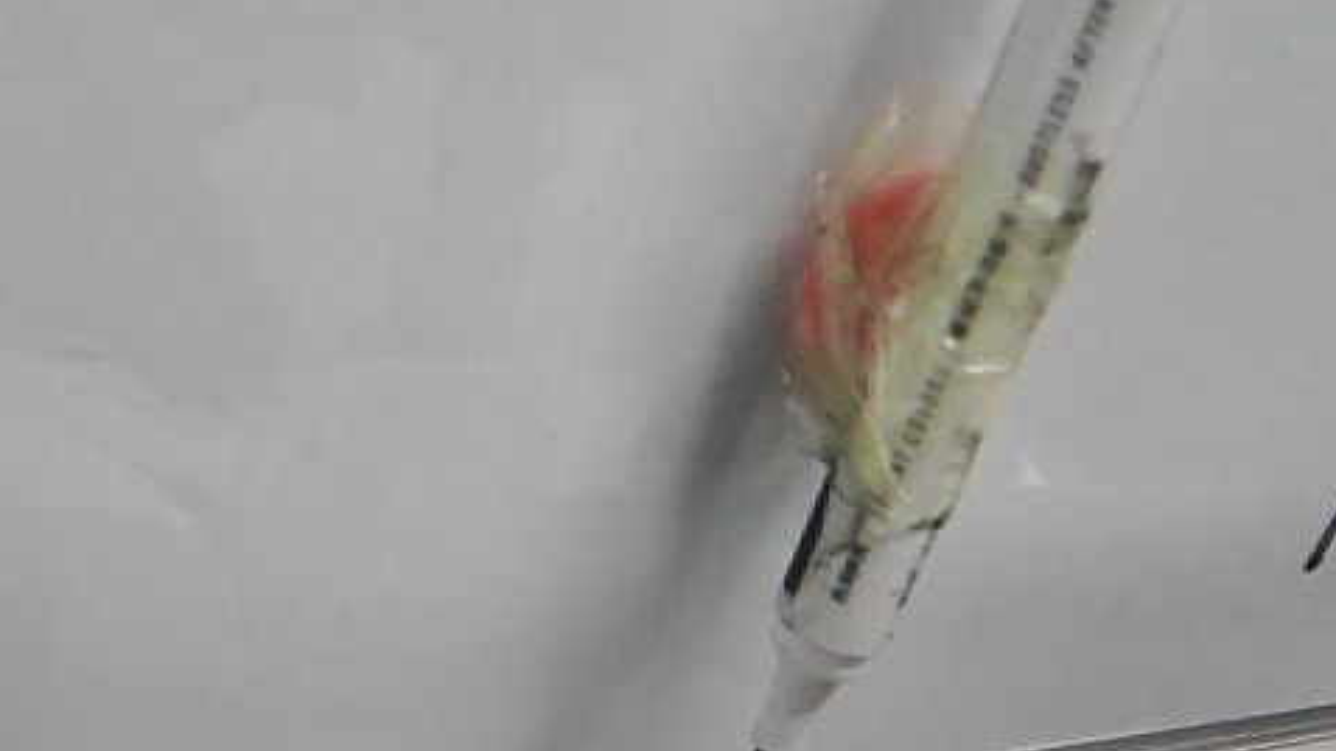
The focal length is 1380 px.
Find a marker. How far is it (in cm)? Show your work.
Position in the image: (942, 247)
Edge pixels: (802, 280), (1013, 371)
Apparent size = sqrt((1013 - 802)^2 + (371 - 280)^2) = 230 px
Physical size ≈ 2.6 cm
Distance = focal length * physical size / apparent size = 1380 * 2.6 / 230 = 15.6 cm
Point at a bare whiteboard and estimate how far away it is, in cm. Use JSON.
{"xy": [214, 435], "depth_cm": 14.7}
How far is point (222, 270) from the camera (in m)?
0.139
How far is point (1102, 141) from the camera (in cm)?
14.2
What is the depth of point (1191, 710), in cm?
24.6
